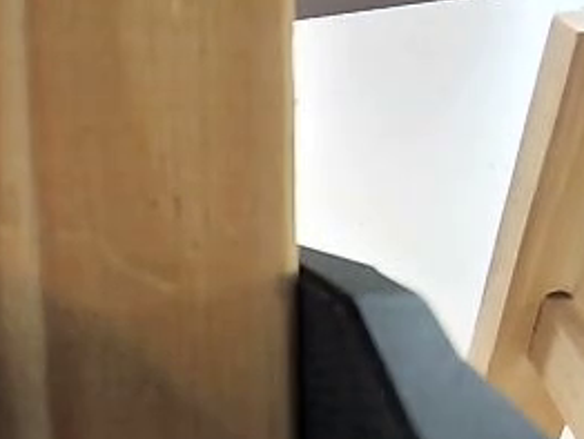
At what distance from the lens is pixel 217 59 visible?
8.1 centimetres

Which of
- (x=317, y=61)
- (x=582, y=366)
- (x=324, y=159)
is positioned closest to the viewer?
(x=582, y=366)

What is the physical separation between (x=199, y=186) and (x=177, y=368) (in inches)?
0.88

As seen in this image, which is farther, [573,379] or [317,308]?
[573,379]

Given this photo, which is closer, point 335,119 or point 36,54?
point 36,54

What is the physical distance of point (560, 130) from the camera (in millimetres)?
220

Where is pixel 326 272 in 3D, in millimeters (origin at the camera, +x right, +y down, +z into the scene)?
(4, 6, 84)

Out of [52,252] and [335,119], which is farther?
[335,119]

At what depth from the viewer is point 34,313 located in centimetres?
7.7

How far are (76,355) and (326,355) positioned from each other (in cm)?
2.9

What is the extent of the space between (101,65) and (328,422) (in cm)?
5.0

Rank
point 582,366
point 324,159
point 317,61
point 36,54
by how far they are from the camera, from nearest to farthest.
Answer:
point 36,54 → point 582,366 → point 324,159 → point 317,61

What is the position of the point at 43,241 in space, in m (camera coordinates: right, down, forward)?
(-0.030, 0.003, 0.078)

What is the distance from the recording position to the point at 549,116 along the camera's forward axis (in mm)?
221

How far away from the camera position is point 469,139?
593mm

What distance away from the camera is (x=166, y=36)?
0.081 metres

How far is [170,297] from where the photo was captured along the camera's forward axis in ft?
0.266

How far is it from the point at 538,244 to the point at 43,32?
19.9 cm

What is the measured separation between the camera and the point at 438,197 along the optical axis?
1.748 feet

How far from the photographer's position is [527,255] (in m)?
0.244

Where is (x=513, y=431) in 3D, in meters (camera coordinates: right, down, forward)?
(0.019, 0.018, 0.063)

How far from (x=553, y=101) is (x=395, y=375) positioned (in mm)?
171
